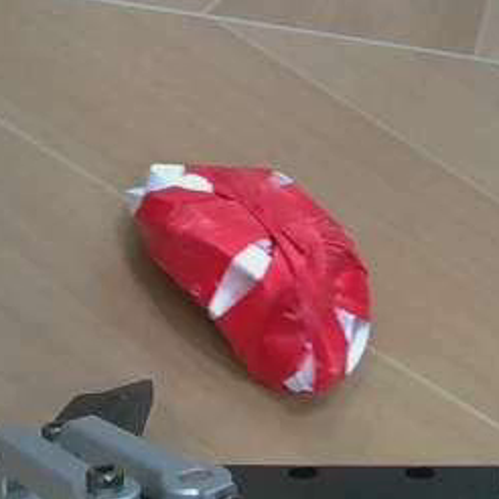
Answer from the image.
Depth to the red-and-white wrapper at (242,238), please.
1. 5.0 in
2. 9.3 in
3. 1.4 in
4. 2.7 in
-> 2. 9.3 in
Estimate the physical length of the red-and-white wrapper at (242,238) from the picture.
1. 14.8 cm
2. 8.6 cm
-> 2. 8.6 cm
